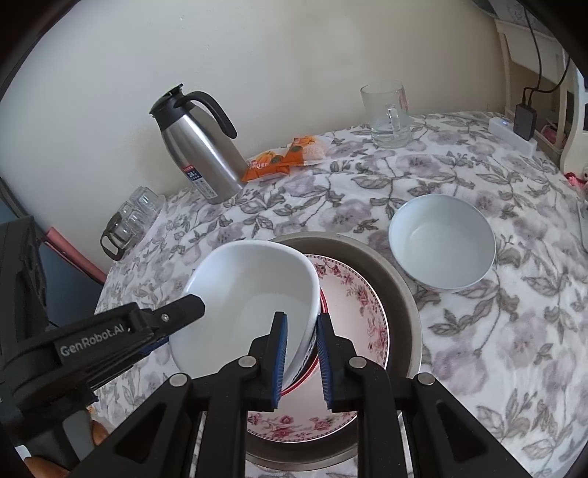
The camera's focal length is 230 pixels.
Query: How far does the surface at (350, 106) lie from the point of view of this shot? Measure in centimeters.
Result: 44.2 cm.
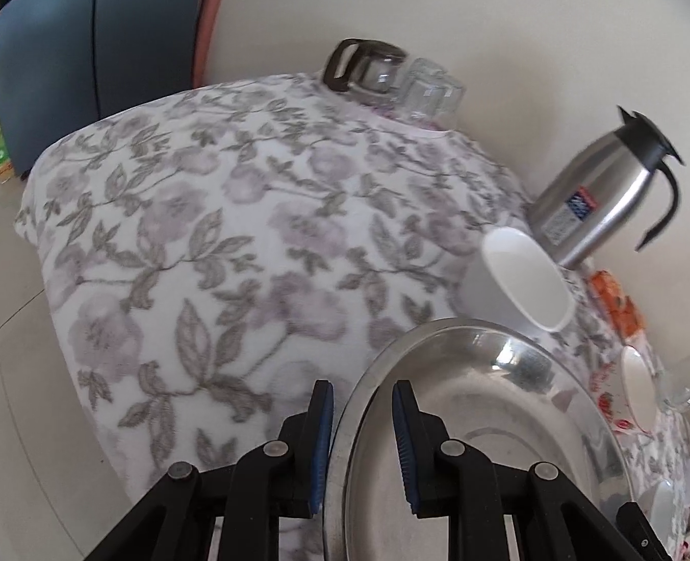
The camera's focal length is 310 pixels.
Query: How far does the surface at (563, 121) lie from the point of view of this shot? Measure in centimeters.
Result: 42.5 cm.
